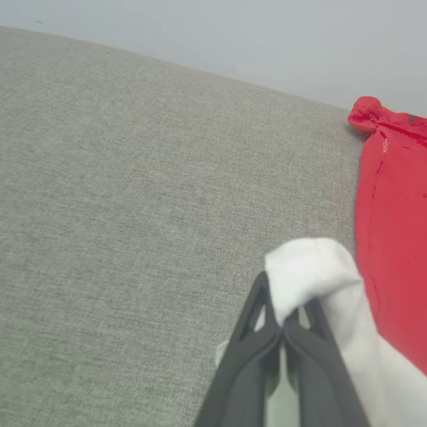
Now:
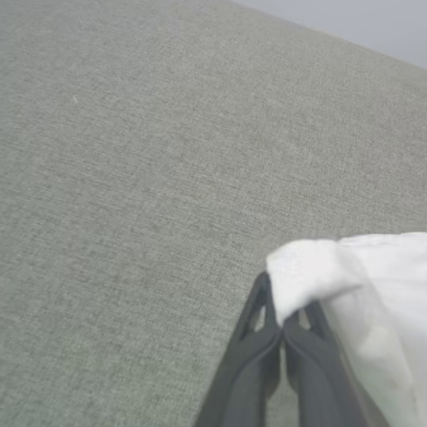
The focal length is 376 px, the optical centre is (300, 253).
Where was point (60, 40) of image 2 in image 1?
out of view
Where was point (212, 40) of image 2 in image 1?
[92, 104]
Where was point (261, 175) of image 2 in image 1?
[130, 276]
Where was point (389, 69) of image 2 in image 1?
[302, 117]
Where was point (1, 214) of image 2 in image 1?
out of view
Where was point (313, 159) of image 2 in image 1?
[199, 244]
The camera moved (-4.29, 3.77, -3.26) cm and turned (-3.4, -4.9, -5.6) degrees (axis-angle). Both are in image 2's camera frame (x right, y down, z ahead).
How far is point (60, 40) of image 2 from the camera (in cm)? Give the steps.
Same point in image 1: out of view, so can't triangulate
Depth ≈ 25.7 cm
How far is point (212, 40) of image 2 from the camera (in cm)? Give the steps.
Same point in image 1: (92, 104)
Lens distortion: small
With the camera's turn undone = (92, 104) rotated by (3.4, 4.9, 5.6) degrees = (143, 66)
Shift in x = 143 - 212 = -69 px
Pixels from centre = 143 - 300 = -157 px
Depth = (focal length * move right - pixels from centre * move ahead) / shift = (376 * (-4.29) - (-157) * (-3.26)) / (-69) = (-1613.04 - 511.82) / (-69) = -2124.86 / (-69) = 30.8 cm
